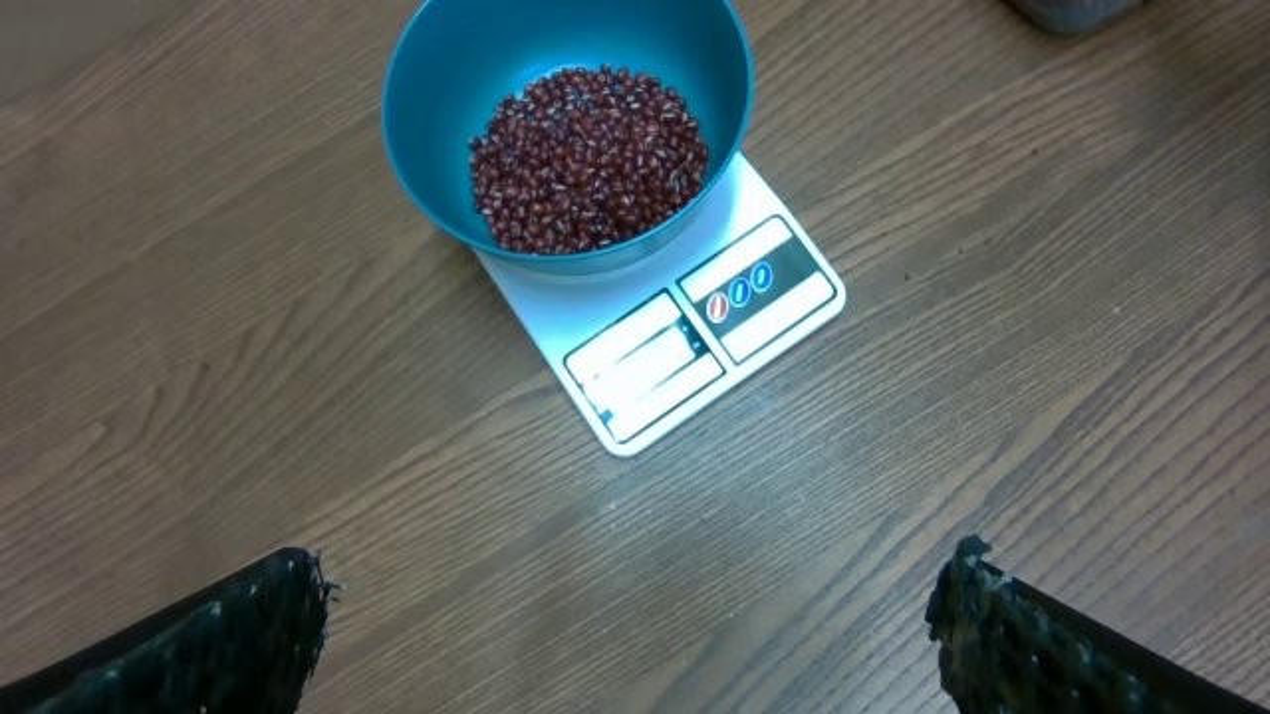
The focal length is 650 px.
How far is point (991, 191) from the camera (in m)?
0.364
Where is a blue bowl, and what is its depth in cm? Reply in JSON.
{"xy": [479, 46], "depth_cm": 33.4}
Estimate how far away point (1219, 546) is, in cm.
31.1
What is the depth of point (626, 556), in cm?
33.7
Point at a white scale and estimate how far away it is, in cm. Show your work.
Pixel: (659, 330)
Edge pixels: (546, 360), (782, 203)
Apparent size = sqrt((782 - 546)^2 + (360 - 203)^2) = 283 px
Physical size: about 15.4 cm
Depth = focal length * physical size / apparent size = 650 * 15.4 / 283 = 35.4 cm
